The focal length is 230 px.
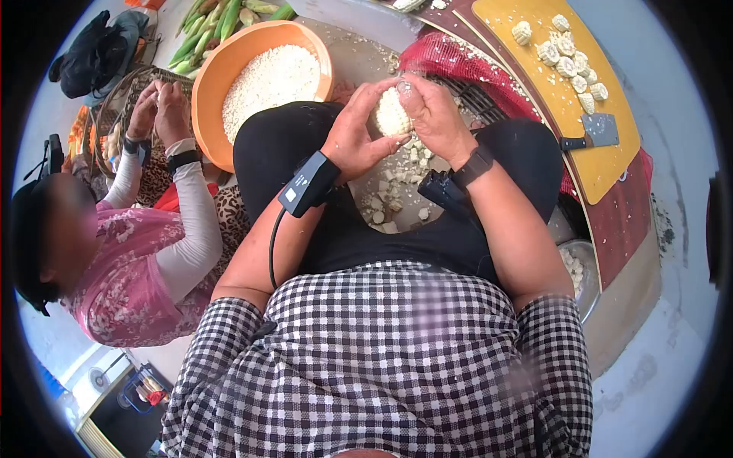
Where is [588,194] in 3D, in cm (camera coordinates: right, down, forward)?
(59.8, -9.9, 40.9)

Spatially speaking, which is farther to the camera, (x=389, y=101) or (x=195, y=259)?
(x=195, y=259)

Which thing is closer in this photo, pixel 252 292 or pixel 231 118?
pixel 252 292

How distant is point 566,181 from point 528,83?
0.270m

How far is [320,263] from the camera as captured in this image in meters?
0.331

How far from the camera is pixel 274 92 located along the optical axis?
66.7 centimetres

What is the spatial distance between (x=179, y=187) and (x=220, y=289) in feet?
0.666

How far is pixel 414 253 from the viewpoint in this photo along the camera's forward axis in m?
0.328

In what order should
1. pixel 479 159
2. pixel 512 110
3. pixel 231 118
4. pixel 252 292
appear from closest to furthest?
pixel 479 159 → pixel 252 292 → pixel 512 110 → pixel 231 118

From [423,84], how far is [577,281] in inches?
44.20

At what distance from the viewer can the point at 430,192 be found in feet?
0.905

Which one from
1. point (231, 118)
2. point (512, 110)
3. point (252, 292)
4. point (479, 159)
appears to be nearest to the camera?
point (479, 159)

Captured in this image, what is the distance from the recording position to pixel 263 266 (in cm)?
27.2

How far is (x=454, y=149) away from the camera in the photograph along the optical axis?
234 mm

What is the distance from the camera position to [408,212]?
0.761 m

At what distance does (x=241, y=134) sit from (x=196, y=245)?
20.0cm

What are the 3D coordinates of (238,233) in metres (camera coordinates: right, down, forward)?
(-0.247, 0.005, 0.402)

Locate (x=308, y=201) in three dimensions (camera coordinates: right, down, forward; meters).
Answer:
(-0.060, -0.030, 0.236)

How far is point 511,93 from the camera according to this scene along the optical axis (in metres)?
0.391

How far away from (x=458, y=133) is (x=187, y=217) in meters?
0.432

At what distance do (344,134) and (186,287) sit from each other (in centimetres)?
35.6

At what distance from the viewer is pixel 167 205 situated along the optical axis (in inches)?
18.42
